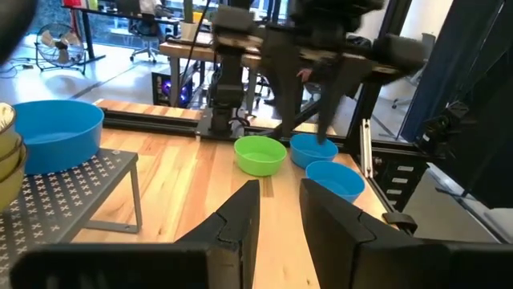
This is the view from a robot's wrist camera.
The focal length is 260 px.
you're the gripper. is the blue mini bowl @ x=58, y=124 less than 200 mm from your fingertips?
no
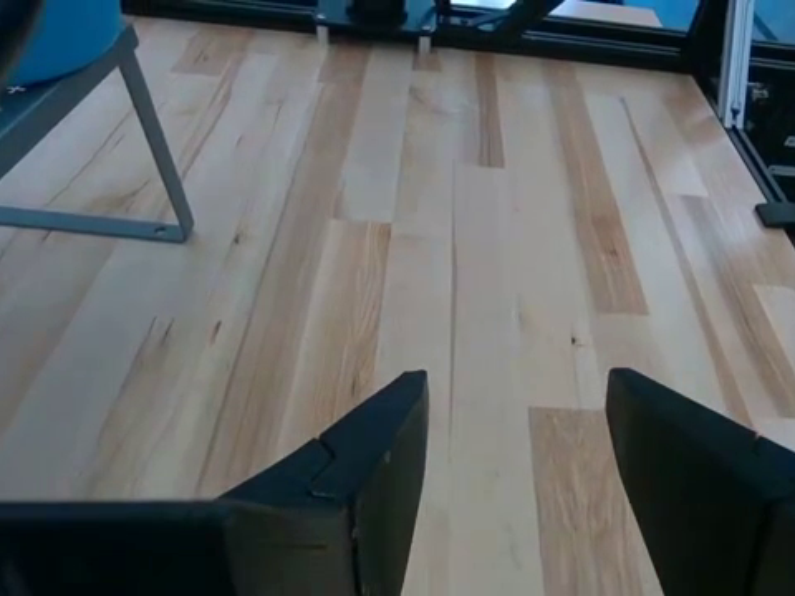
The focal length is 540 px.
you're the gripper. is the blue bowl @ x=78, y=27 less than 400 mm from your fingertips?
yes
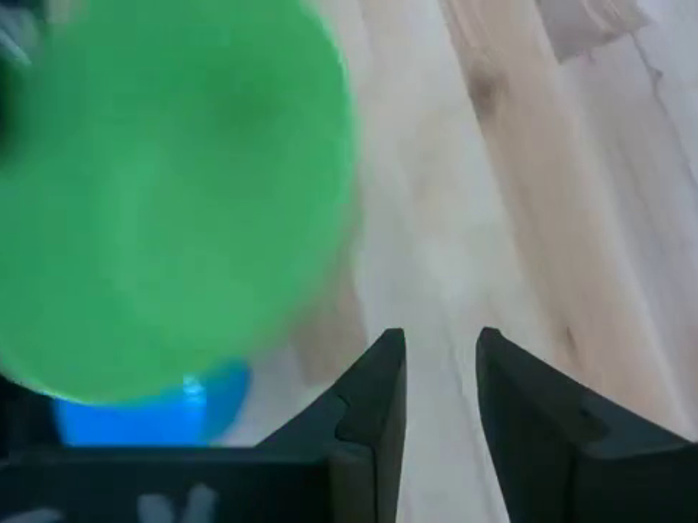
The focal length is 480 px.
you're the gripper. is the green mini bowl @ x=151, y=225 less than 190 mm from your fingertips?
yes
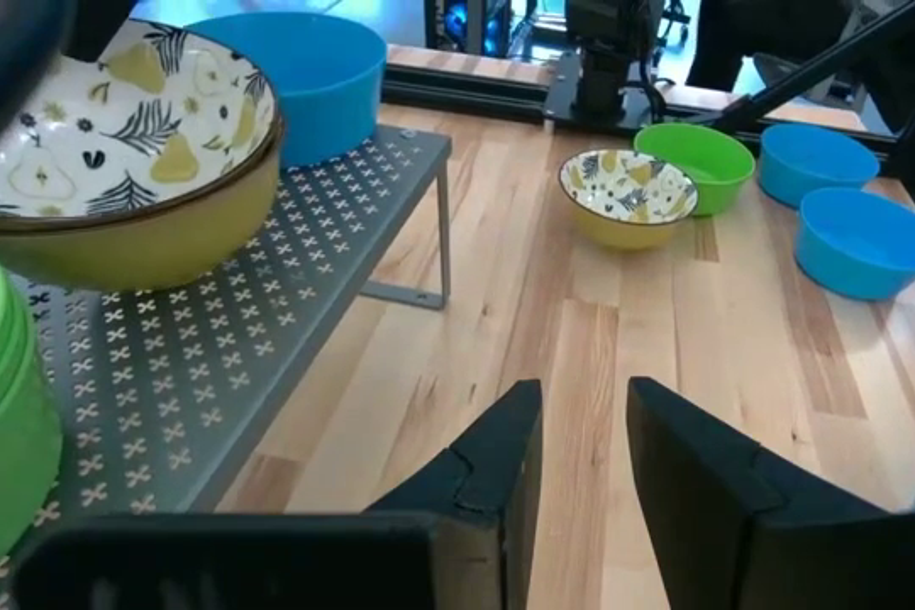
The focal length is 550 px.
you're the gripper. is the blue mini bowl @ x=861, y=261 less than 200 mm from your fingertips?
no
